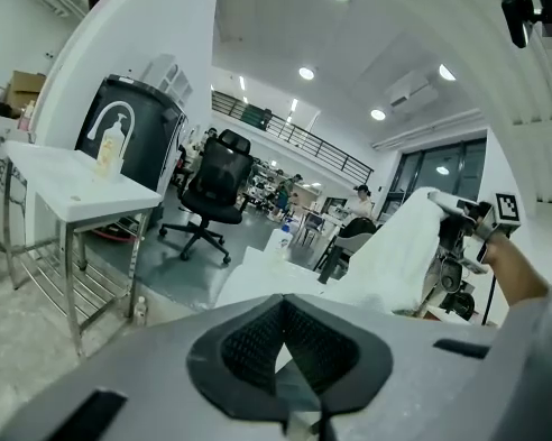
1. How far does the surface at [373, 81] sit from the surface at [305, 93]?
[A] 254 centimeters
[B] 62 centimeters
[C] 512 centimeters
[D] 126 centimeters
[A] 254 centimeters
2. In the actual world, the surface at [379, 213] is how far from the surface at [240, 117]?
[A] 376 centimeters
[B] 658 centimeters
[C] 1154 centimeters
[B] 658 centimeters
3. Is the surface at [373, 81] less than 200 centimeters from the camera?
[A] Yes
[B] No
[B] No
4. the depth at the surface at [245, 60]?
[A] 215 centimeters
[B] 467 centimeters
[B] 467 centimeters
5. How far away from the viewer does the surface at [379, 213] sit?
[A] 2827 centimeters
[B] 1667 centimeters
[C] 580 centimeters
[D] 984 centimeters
[C] 580 centimeters
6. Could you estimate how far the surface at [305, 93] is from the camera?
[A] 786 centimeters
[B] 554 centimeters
[B] 554 centimeters
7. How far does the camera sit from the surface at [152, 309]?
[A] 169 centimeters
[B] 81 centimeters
[B] 81 centimeters
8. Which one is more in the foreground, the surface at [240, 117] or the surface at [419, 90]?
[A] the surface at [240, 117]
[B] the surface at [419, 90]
[B] the surface at [419, 90]
